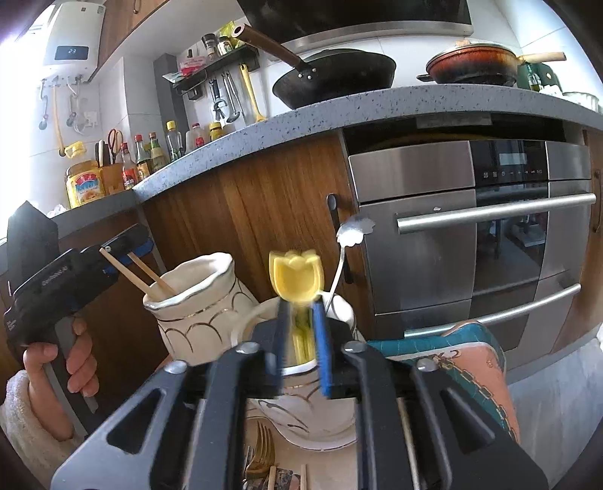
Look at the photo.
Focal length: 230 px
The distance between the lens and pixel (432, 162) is two hundred ninety millimetres.
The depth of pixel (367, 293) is four hundred three millimetres.
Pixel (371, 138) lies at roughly three hundred forty-one millimetres from the camera.
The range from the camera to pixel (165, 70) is seven hundred fifty-three millimetres.
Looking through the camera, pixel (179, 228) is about four hundred fifty-eight millimetres away.
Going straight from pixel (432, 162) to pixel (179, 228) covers four hundred ninety-seven millimetres.
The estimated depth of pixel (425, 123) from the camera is three hundred fifty-five millimetres.
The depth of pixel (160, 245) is four hundred ninety-seven millimetres.
